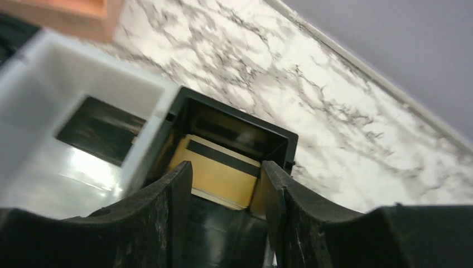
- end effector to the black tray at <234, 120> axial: 7.3 cm.
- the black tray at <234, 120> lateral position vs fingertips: Right 0.4 cm.
